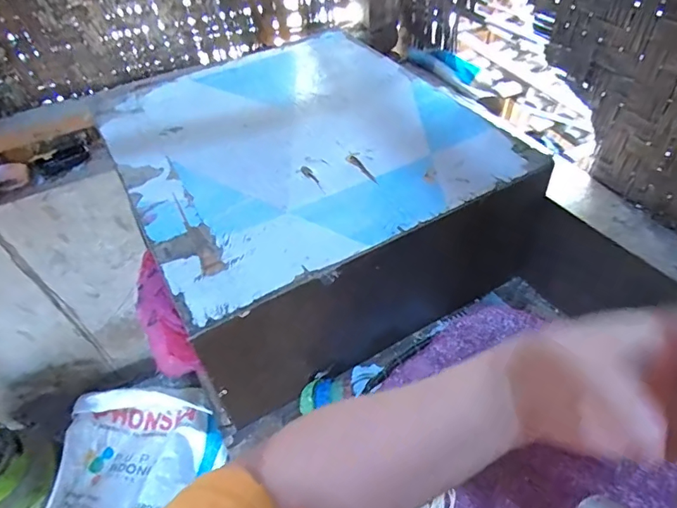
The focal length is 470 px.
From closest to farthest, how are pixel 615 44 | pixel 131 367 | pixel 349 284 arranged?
pixel 349 284
pixel 615 44
pixel 131 367

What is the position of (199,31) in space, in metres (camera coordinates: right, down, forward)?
(-0.321, -0.515, 1.087)

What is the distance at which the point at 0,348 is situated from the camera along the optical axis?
1213mm

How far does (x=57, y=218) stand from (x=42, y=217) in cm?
3.0

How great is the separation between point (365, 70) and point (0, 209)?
800 millimetres

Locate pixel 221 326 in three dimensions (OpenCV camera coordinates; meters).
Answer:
(-0.121, 0.075, 0.485)

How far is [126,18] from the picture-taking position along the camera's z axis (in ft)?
3.375

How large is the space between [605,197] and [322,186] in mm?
498

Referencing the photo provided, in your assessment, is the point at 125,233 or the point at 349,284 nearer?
the point at 349,284

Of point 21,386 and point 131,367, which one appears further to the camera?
point 131,367

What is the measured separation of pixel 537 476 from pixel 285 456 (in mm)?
229

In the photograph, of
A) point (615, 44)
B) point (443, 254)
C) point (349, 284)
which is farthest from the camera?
point (615, 44)

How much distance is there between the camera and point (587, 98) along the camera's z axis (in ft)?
2.633

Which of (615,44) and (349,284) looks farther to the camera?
(615,44)

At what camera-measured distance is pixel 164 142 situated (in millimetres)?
738

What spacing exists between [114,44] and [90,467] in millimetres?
1111

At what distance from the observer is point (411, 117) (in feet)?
2.439

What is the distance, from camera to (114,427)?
1.372 meters

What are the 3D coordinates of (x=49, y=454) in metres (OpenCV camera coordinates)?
(-0.760, 0.527, 1.237)

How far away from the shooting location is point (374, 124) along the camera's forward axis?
74.0 centimetres

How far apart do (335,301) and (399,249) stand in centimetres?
10.0

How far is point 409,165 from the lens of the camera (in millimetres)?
655

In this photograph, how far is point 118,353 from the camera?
1445mm
